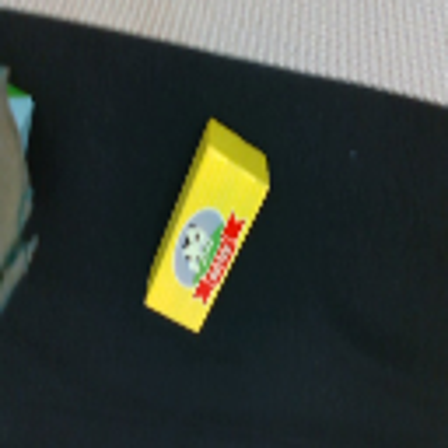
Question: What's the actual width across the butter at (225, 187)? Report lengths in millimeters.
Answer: around 37 millimeters

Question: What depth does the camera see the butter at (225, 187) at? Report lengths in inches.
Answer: around 8.1 inches

